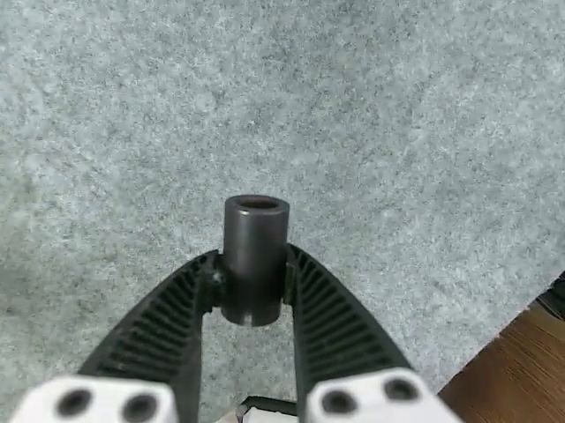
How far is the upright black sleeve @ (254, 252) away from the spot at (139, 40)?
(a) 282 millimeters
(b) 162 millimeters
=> b
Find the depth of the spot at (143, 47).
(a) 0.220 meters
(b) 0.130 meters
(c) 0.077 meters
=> a
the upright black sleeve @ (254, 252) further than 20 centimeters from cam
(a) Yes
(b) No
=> b
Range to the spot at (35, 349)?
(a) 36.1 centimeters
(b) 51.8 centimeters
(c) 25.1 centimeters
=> c
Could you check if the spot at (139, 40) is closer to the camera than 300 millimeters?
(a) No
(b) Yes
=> b
